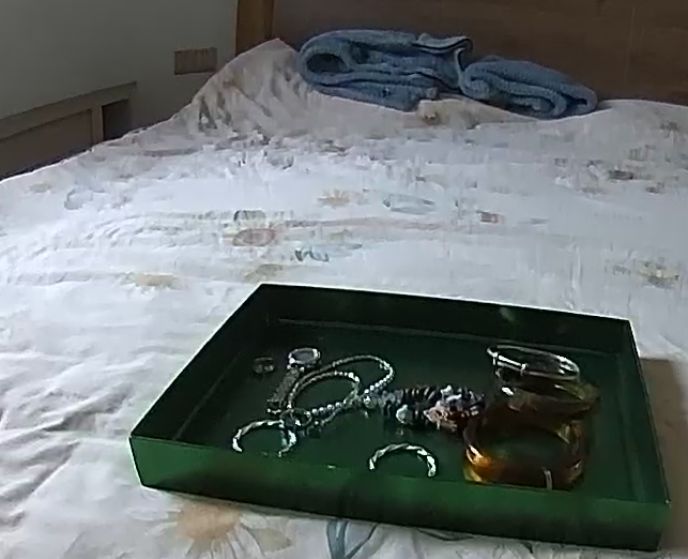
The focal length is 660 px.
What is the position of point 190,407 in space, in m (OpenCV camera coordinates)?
(-0.103, 0.079, 0.427)

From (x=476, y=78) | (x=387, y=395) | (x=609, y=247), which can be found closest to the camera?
(x=387, y=395)

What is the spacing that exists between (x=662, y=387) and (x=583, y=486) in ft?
0.44

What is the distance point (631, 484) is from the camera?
0.34m

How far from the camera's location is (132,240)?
797mm

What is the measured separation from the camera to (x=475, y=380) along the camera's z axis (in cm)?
45.5

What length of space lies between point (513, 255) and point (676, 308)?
0.19 m

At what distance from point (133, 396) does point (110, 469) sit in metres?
0.08

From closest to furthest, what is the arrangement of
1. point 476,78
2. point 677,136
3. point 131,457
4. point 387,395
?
point 131,457 < point 387,395 < point 677,136 < point 476,78

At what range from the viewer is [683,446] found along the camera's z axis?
366mm

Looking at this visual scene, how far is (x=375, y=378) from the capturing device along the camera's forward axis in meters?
0.46

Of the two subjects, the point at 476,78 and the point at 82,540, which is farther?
the point at 476,78

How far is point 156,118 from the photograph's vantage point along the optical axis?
91.09 inches

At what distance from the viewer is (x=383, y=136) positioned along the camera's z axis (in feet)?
4.81

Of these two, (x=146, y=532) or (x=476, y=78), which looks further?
(x=476, y=78)

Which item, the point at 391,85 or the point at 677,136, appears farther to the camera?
the point at 391,85

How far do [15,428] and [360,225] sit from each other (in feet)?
1.57

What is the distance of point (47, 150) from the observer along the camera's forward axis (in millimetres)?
1917

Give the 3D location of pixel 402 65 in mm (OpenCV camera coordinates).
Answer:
(120, -540, 1610)

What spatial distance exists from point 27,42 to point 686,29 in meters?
1.95

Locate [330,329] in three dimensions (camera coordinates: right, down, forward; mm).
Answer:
(-11, 39, 531)

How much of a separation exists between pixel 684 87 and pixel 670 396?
158.9 centimetres

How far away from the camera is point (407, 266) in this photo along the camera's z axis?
672mm
